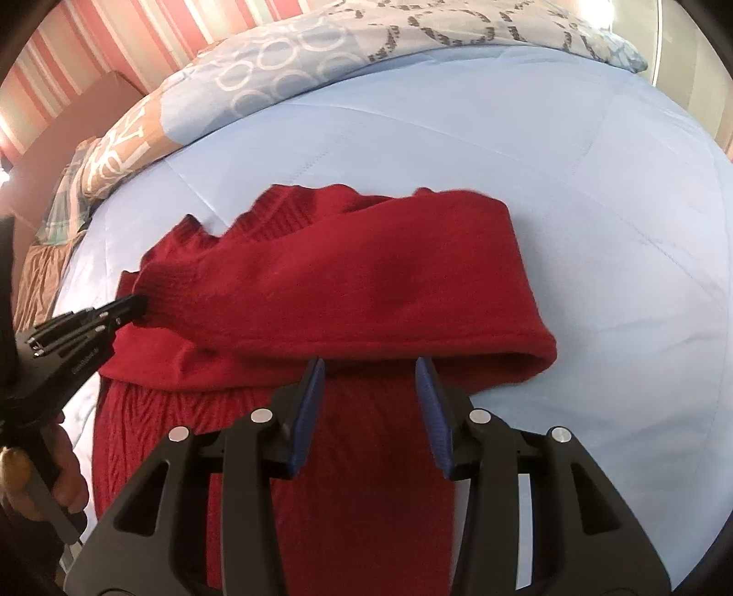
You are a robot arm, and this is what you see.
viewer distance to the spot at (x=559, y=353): 15 cm.
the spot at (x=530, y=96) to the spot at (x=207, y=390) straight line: 52 cm.
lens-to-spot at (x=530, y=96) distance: 28 cm.
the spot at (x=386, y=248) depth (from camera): 17 cm.
